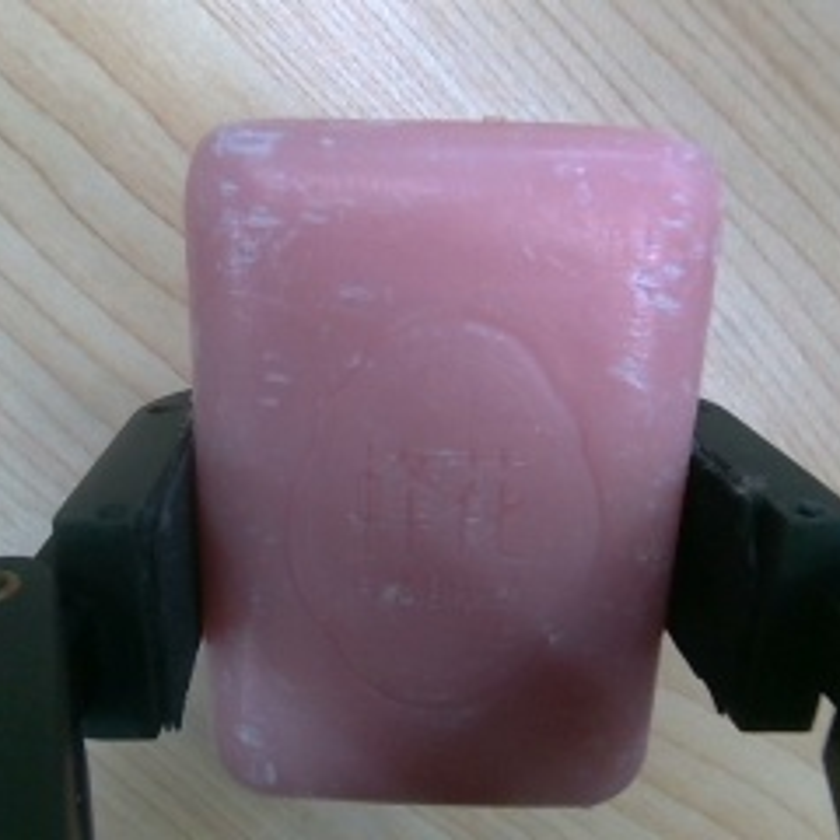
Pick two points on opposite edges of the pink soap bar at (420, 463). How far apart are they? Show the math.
Physical span ≈ 4.8 cm
Endpoints: (197, 463), (684, 463)
Span in the image = 684 - 197 = 487 px
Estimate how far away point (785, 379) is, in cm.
14.1
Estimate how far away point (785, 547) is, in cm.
7.0
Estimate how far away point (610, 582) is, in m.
0.076
